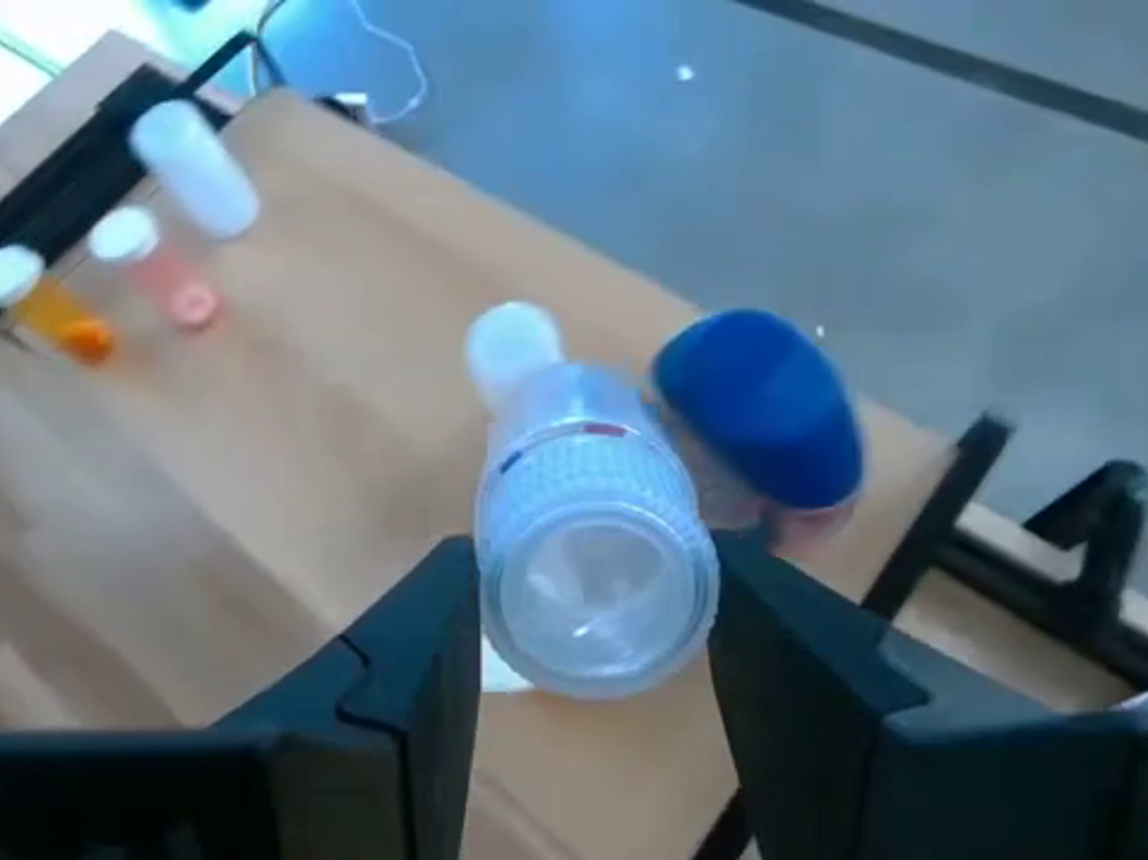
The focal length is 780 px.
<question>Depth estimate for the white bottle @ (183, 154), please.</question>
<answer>35.1 cm</answer>
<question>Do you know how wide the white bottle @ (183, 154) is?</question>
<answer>3.3 cm</answer>
